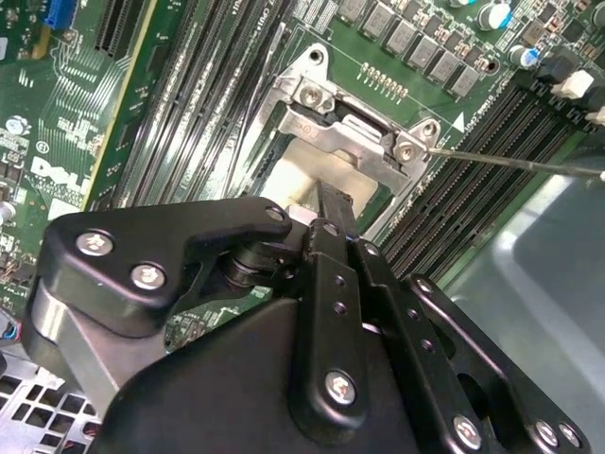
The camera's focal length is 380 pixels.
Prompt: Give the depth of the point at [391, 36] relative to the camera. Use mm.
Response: about 136 mm

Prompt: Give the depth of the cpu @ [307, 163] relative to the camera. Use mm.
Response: about 157 mm

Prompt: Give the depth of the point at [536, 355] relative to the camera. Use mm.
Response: about 145 mm

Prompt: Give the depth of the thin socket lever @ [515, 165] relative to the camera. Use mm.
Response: about 117 mm

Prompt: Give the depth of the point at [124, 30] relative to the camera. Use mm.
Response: about 131 mm

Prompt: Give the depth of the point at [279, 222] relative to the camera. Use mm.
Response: about 112 mm

